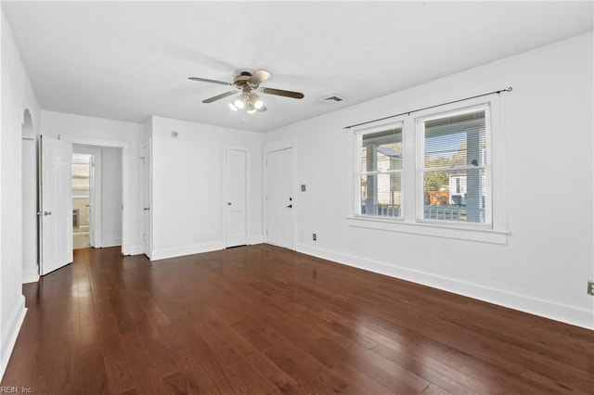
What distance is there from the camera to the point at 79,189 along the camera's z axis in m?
8.45

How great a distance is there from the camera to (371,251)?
14.0 feet

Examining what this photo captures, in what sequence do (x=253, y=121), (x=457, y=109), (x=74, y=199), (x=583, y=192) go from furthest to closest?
(x=74, y=199) → (x=253, y=121) → (x=457, y=109) → (x=583, y=192)

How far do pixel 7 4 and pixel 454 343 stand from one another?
420cm

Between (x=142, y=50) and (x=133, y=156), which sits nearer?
(x=142, y=50)

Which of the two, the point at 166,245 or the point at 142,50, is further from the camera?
the point at 166,245

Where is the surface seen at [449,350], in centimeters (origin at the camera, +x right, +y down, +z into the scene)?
(116, 116, 214)

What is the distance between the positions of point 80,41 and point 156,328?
2660 mm

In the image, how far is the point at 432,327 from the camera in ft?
8.20

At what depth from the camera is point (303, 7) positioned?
6.90 feet

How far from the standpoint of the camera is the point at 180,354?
2.11 meters

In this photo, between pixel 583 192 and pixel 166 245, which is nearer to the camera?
pixel 583 192

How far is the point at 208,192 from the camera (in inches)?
224

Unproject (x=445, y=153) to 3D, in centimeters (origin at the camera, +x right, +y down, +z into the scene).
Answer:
(184, -55, 351)

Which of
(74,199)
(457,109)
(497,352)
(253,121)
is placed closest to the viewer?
(497,352)

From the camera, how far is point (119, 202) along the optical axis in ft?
21.6

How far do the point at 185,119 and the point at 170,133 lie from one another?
1.23 ft

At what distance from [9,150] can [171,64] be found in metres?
1.60

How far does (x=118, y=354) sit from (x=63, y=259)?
141 inches

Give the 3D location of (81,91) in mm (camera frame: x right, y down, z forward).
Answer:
(-2861, -1409, 3742)

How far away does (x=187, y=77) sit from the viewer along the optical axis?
10.9 feet

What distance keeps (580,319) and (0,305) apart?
15.4ft

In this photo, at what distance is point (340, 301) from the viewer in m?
3.09
